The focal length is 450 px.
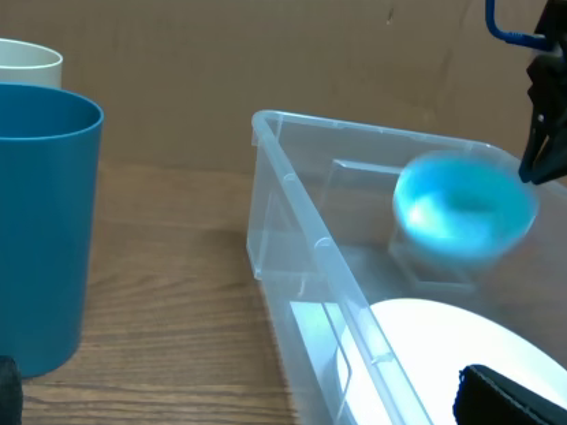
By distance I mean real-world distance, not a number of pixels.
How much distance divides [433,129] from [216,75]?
323 millimetres

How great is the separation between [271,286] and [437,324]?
0.137m

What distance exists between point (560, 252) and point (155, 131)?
0.472 metres

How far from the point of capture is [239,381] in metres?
0.308

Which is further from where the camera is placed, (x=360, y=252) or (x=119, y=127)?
(x=119, y=127)

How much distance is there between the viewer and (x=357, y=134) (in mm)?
453

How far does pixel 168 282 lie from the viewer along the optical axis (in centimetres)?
38.5

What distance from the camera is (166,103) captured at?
56.4 cm

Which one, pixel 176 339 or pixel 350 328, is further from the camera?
pixel 176 339

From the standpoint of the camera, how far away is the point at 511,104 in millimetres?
671

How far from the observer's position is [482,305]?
465 millimetres

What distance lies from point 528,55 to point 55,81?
1.997ft

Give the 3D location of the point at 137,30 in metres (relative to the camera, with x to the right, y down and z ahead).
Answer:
(-0.174, -0.215, 0.516)

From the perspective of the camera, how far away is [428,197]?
17.31 inches

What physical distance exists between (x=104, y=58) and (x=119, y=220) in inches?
8.30

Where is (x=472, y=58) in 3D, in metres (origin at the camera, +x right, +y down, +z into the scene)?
(0.252, -0.207, 0.624)

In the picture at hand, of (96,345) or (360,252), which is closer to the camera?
(96,345)

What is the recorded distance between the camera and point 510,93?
66.2cm

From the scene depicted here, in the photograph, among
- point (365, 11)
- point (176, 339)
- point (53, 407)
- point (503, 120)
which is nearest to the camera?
point (53, 407)

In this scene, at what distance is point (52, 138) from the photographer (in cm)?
19.5

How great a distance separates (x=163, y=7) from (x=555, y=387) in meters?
0.527

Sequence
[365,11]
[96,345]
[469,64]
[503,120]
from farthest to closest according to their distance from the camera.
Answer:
[503,120]
[469,64]
[365,11]
[96,345]

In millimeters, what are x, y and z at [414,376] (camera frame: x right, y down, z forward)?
(94, 118, 326)
